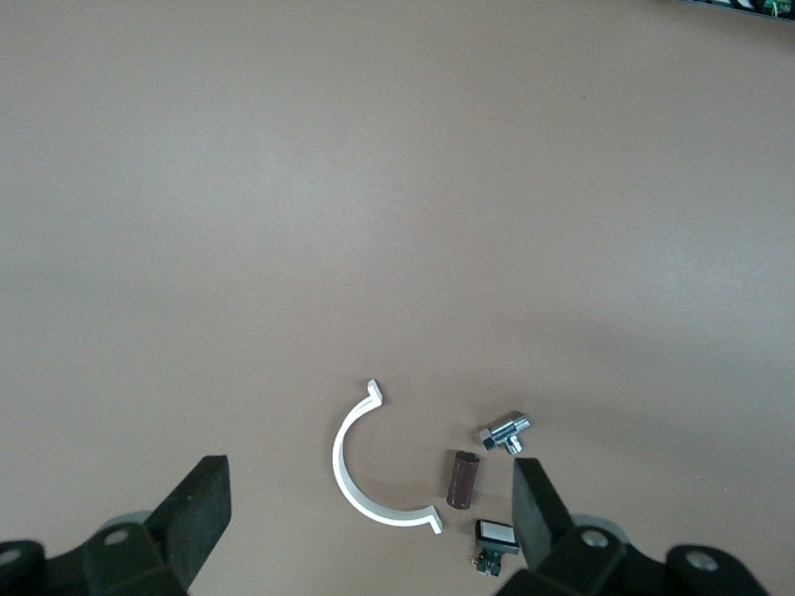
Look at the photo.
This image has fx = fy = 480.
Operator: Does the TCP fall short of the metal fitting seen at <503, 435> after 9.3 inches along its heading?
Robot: Yes
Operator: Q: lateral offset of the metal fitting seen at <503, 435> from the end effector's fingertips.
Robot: From here, 5.1 inches to the right.
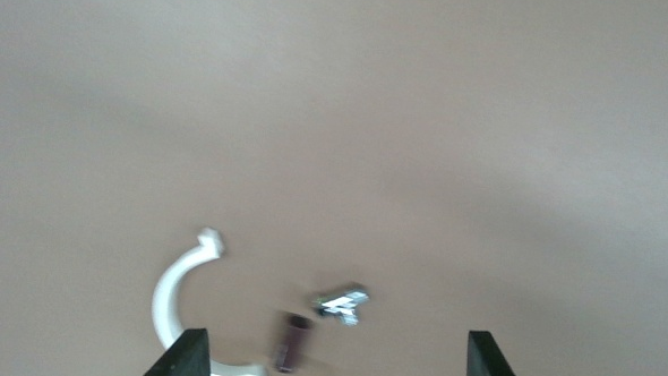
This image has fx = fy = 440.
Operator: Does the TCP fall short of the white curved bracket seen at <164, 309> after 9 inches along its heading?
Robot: Yes
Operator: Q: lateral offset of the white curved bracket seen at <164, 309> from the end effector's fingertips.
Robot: From here, 8.7 inches to the left.
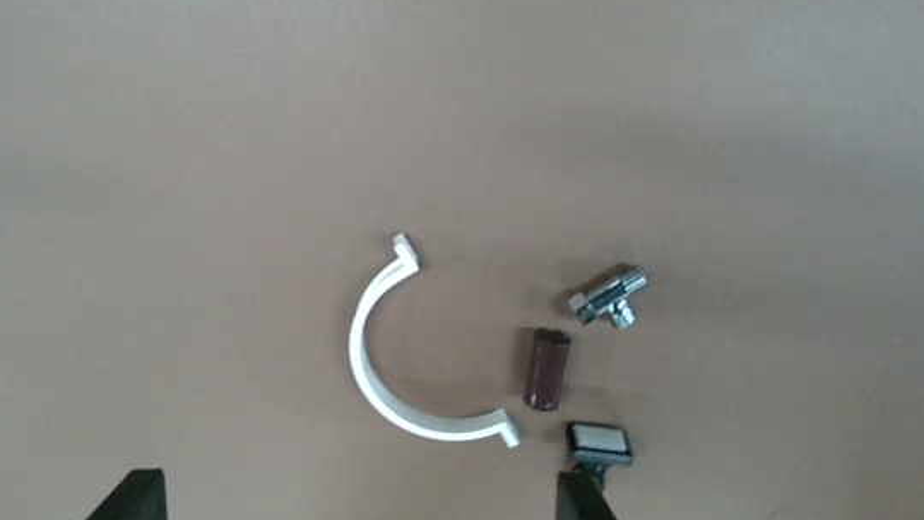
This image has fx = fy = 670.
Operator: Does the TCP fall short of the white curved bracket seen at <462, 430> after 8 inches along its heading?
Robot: Yes
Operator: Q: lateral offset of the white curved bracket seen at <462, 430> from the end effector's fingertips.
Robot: From here, 2.4 inches to the right.
